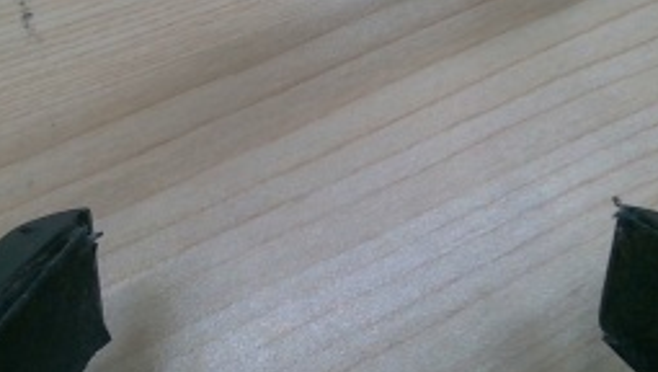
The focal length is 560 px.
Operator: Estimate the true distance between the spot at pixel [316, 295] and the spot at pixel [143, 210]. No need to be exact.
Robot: 4 centimetres.
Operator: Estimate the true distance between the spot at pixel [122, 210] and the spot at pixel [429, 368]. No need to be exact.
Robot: 7 centimetres.
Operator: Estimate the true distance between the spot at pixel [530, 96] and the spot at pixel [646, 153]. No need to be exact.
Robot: 3 centimetres.
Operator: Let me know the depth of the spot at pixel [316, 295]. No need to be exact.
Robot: 11 centimetres.
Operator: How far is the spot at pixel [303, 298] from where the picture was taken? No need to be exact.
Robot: 11 centimetres.
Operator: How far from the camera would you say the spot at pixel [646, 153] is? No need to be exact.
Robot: 13 centimetres.
